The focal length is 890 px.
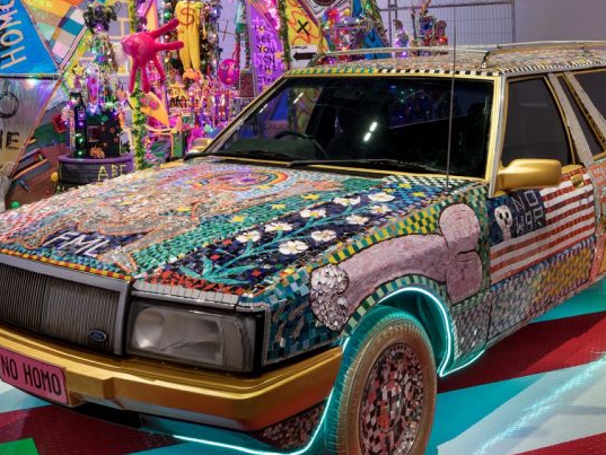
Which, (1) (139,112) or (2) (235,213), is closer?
(2) (235,213)

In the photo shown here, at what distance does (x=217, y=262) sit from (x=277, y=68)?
300 inches

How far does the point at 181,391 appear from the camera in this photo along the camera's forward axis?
2.65 metres

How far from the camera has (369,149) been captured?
3.95 m

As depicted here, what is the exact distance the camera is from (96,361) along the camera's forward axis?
112 inches

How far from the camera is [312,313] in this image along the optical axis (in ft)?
9.13

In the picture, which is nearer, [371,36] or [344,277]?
[344,277]

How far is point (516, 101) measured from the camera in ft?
13.4

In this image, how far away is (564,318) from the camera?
5344 millimetres

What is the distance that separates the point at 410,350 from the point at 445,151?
3.29ft

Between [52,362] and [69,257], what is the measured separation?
37cm

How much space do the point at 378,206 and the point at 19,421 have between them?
6.25 ft

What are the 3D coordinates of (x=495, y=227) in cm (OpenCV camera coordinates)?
(78, 0, 360)

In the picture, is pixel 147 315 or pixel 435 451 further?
pixel 435 451

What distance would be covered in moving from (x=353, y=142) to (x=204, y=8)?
22.5 ft

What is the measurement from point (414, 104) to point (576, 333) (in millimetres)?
1872

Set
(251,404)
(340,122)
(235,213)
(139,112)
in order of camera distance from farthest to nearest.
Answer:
(139,112)
(340,122)
(235,213)
(251,404)

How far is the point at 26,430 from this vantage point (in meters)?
3.86

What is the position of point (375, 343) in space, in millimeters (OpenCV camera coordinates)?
(239, 383, 2978)

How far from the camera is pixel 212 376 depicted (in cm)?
268

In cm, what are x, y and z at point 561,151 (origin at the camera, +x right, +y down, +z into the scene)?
(126, -37, 431)

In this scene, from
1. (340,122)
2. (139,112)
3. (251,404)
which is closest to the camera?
(251,404)

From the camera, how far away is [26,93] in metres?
8.64
